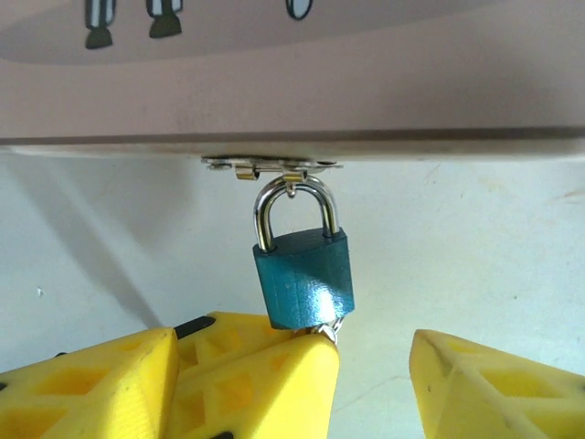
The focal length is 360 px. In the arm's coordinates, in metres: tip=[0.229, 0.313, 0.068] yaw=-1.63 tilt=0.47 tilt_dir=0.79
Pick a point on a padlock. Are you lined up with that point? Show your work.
Padlock: pixel (302, 279)
Where the gripper would land: (295, 348)
Gap right in the image ~ 0.002 m
Gap up in the image ~ 0.019 m
Image right, in the arm's axes = (cos(yaw), sin(yaw)) = (cos(-1.63), sin(-1.63)) = (-0.059, -0.998)
Image up, in the arm's axes = (-sin(yaw), cos(yaw)) = (0.998, -0.059)
Move = gap right * image right + gap up * image up = 0.002 * (-0.059, -0.998) + 0.019 * (0.998, -0.059) = (0.019, -0.003) m
Target = tip + move = (0.229, 0.313) + (0.019, -0.003) = (0.248, 0.310) m
Distance to move = sqrt(0.019**2 + (-0.003)**2) = 0.019 m
Lined up (within 0.02 m)? 0.019 < 0.02, so yes
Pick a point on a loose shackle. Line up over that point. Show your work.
Loose shackle: pixel (292, 207)
Where the gripper would land: (295, 348)
Gap right in the image ~ -0.021 m
Gap up in the image ~ 0.030 m
Image right, in the arm's axes = (cos(yaw), sin(yaw)) = (cos(-1.63), sin(-1.63)) = (-0.059, -0.998)
Image up, in the arm's axes = (-sin(yaw), cos(yaw)) = (0.998, -0.059)
Move = gap right * image right + gap up * image up = -0.021 * (-0.059, -0.998) + 0.030 * (0.998, -0.059) = (0.031, 0.019) m
Target = tip + move = (0.229, 0.313) + (0.031, 0.019) = (0.260, 0.332) m
Distance to move = sqrt(0.031**2 + 0.019**2) = 0.036 m
Already lined up (within 0.02 m)? 0.036 >= 0.02, so no
